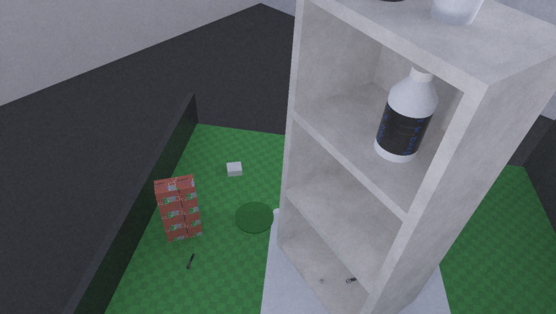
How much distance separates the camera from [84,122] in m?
2.412

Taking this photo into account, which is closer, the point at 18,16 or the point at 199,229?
the point at 199,229

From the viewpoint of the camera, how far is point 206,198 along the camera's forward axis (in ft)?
3.452

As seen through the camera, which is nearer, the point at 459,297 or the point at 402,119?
the point at 402,119

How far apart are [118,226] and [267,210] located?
1.248 feet

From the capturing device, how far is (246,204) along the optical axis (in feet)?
3.405

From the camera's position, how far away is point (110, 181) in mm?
2063

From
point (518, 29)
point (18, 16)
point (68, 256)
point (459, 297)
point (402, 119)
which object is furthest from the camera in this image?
point (18, 16)

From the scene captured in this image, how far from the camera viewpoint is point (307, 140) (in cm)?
72.2

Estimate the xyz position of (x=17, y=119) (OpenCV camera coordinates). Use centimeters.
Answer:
(-167.9, -24.3, 240.2)

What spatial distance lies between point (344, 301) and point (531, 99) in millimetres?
581

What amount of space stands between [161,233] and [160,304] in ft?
0.621

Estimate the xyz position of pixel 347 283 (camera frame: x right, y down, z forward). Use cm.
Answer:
(16.1, 29.3, 86.0)

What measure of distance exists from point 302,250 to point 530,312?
539 millimetres

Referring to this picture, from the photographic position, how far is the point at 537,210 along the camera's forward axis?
1079 mm

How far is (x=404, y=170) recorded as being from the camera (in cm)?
55.1

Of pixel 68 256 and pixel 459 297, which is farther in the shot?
pixel 68 256

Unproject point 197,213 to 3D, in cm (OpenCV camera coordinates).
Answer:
(-19.5, 13.7, 90.0)

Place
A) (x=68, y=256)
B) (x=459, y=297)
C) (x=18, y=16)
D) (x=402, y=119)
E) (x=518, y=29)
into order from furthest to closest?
(x=18, y=16) > (x=68, y=256) > (x=459, y=297) > (x=402, y=119) > (x=518, y=29)

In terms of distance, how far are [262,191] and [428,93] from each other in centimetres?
66.3

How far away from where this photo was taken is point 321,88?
64.9cm

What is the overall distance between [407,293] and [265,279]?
0.320m

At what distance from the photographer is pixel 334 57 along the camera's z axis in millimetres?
618
